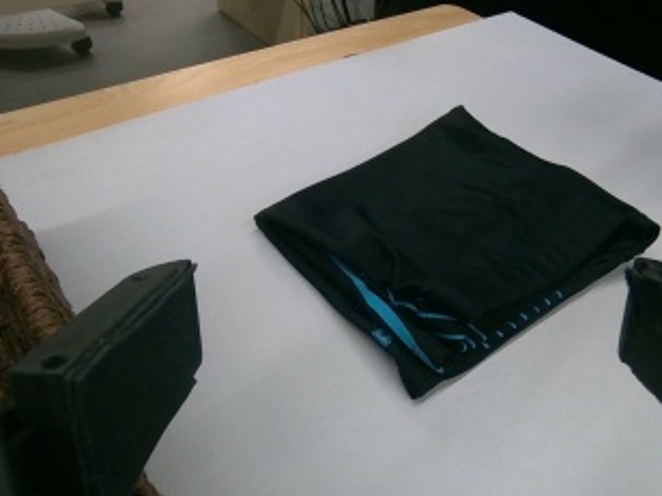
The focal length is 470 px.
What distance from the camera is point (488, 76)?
484mm

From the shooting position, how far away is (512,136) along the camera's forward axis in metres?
0.407

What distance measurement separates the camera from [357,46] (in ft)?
1.823

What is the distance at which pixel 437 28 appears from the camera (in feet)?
2.002

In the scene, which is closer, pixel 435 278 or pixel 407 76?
pixel 435 278

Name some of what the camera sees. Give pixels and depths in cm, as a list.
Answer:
- garment (458, 239): 28.7 cm

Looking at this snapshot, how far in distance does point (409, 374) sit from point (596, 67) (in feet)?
1.568

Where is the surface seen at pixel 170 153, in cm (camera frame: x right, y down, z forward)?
(-12.0, -7.2, 36.1)

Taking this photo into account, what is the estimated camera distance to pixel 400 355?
23.6 cm

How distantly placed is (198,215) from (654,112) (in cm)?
45.7

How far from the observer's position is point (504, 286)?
0.250 metres

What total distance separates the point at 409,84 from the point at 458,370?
0.316m

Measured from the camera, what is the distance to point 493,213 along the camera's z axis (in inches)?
11.74

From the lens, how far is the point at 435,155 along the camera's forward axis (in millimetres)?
352

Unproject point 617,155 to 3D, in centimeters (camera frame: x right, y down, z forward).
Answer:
(25.5, -8.2, 39.7)

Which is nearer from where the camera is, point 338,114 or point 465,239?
point 465,239

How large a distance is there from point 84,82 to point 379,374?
1.674m

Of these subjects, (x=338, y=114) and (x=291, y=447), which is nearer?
(x=291, y=447)
